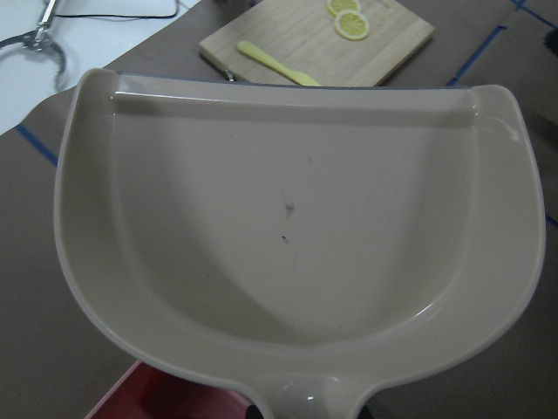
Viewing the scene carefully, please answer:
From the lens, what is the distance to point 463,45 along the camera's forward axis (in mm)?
704

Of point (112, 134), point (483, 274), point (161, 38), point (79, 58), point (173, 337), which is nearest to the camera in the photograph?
point (173, 337)

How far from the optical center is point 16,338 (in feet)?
1.408

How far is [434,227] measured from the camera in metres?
0.220

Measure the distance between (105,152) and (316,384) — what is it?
0.162 metres

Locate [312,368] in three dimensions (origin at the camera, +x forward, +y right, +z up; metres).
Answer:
(0.165, 0.013, -0.064)

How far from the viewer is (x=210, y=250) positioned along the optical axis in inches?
8.49

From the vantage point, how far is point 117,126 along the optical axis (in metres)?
0.229

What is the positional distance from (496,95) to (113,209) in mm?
215

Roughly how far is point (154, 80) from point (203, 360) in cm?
15.8

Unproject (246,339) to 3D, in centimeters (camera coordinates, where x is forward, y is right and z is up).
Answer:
(19.3, -1.6, -6.0)

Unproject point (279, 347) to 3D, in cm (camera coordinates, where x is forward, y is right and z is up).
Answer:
(19.0, 0.0, -6.4)

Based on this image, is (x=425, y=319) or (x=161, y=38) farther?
(x=161, y=38)

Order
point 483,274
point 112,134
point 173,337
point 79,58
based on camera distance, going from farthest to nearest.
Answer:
point 79,58
point 112,134
point 483,274
point 173,337

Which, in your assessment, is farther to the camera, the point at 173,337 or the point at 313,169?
the point at 313,169

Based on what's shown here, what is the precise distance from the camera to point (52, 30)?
0.725m

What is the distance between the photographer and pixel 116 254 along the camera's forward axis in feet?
0.647

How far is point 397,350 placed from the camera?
0.175 meters

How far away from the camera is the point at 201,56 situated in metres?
0.618

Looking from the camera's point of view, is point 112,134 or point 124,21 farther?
point 124,21

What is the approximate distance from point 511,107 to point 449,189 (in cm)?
5.3

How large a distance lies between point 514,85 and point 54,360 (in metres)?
0.777

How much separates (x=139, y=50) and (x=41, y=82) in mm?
201
